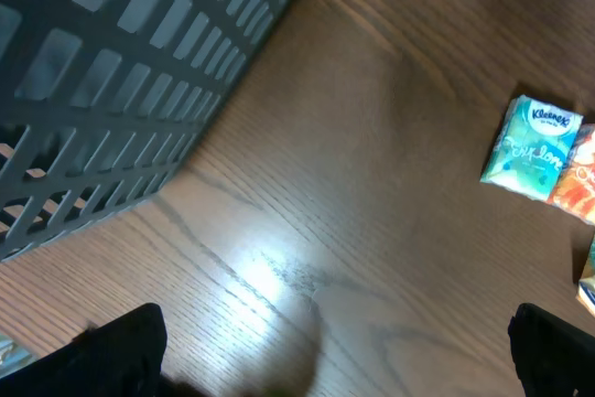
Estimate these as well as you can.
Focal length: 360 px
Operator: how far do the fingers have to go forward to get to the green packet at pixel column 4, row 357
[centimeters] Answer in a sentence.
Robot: In the pointing direction, the distance still to close between the jaws and the green packet at pixel column 4, row 357 is 17.7 cm.
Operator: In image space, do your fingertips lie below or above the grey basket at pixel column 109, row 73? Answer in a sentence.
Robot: The fingertips appear below the grey basket at pixel column 109, row 73 in the photo.
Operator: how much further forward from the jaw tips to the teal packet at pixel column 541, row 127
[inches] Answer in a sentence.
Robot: In the pointing direction, the distance still to close between the jaws and the teal packet at pixel column 541, row 127 is 8.2 in.
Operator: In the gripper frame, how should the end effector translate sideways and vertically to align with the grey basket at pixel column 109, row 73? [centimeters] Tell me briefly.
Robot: Move the gripper 9.5 cm left and 5.4 cm up.
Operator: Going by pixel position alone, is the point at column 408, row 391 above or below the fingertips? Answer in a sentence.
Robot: The point at column 408, row 391 appears below the fingertips in the shot.
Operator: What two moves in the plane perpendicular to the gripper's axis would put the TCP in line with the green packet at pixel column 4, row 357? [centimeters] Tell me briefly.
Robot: Shift 32.8 cm left and 22.6 cm down.
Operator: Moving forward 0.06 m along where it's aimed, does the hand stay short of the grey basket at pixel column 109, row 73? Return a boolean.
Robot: True
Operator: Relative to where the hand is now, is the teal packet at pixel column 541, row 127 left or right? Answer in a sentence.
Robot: Measured against the claw, the teal packet at pixel column 541, row 127 lies right.
